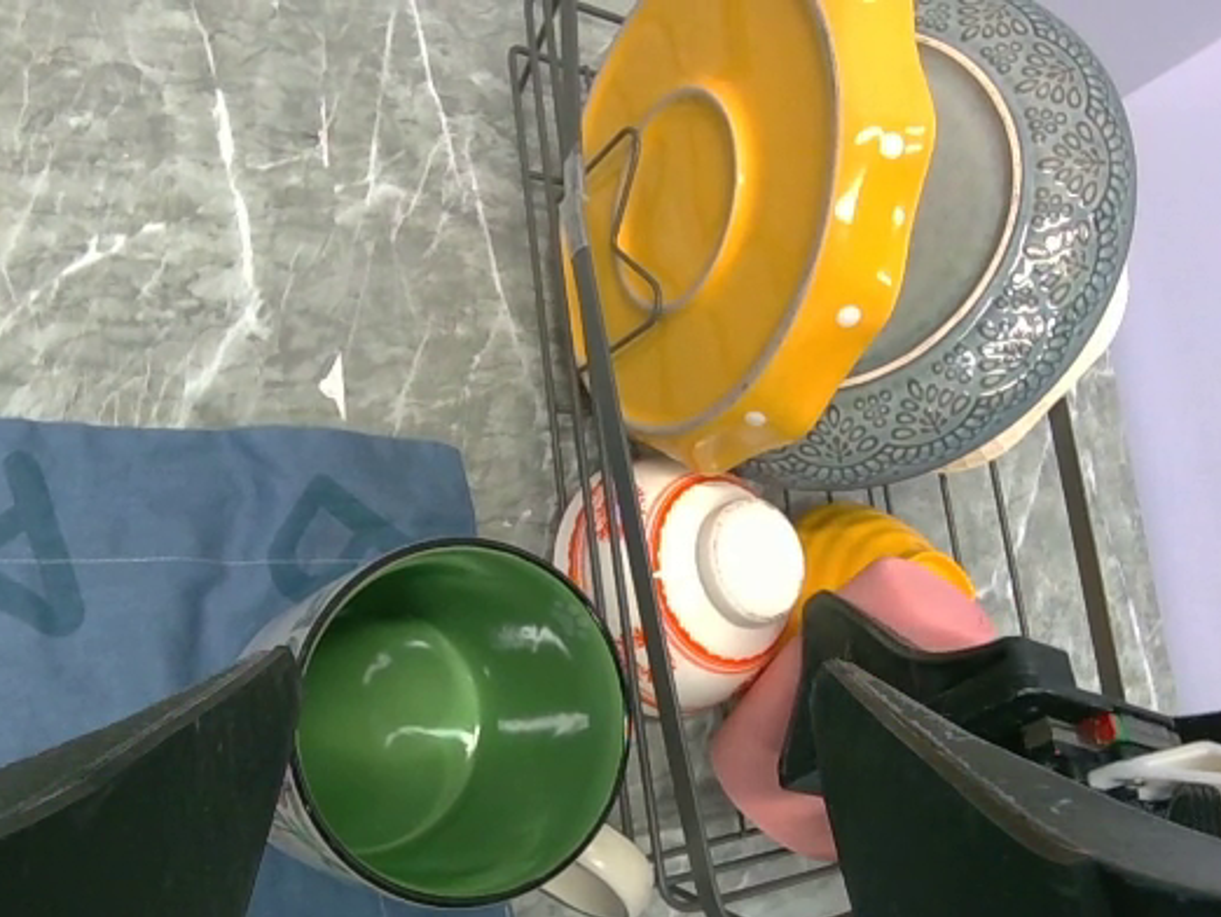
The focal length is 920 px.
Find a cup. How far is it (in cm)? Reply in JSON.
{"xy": [459, 759], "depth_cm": 34.5}
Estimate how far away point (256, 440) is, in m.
0.341
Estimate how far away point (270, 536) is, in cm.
33.5
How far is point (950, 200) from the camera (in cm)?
33.5
